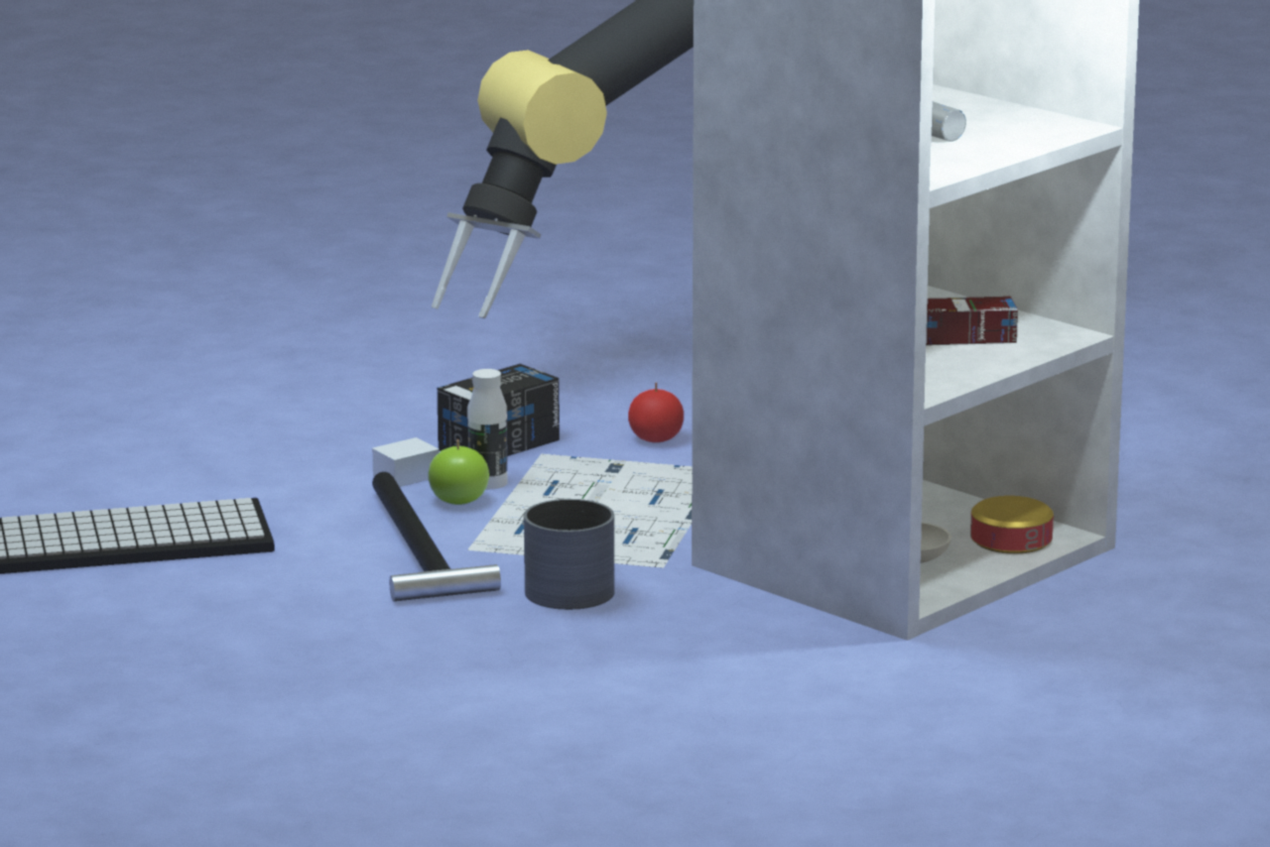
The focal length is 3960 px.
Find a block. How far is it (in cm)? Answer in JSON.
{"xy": [404, 460], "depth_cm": 429.7}
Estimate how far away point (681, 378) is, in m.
4.639
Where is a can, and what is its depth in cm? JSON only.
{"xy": [1011, 525], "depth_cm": 405.8}
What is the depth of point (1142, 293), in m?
4.941
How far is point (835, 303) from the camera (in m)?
3.855
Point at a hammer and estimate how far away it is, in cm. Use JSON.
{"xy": [428, 554], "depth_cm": 405.2}
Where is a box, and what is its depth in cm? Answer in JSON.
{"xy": [522, 403], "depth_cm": 438.6}
